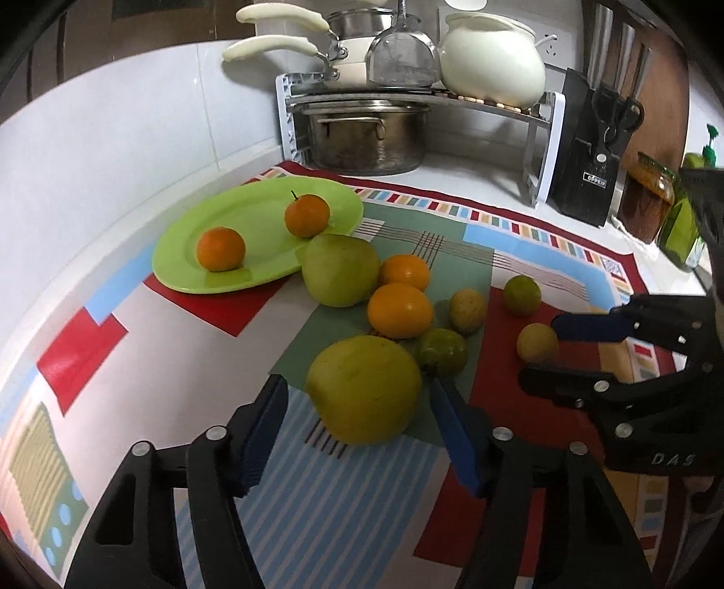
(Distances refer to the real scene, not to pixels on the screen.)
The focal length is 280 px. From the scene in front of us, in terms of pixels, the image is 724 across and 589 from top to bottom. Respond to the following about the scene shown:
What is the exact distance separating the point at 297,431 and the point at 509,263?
0.215m

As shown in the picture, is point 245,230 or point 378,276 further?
point 245,230

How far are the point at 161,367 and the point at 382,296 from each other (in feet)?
0.518

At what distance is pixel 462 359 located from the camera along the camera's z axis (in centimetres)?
13.7

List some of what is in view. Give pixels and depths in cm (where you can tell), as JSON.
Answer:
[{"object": "green bottle", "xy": [681, 222]}, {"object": "small yellow fruit", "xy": [537, 342], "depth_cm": 13.6}, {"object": "green plate", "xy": [190, 254], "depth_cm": 23.3}, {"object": "white rack", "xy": [289, 118], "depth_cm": 35.6}, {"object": "steel pot", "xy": [366, 136], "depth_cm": 32.9}, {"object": "cream pot", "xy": [493, 57]}]

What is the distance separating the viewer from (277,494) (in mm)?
106

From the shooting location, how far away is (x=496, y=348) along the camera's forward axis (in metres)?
0.160

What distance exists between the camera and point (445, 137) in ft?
1.524

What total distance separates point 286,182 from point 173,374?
0.269 meters

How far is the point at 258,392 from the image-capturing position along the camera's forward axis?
14.6 cm

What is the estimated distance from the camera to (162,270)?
0.664 feet

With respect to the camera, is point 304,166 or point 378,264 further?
point 304,166

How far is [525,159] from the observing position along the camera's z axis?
383 mm

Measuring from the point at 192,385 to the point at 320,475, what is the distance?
0.318 ft

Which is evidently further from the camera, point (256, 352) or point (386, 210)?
point (386, 210)

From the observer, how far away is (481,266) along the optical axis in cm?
21.8

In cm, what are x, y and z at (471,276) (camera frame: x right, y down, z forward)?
(9.0, -2.4, 21.0)

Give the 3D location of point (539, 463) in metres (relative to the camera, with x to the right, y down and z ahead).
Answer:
(0.052, 0.045, 0.059)
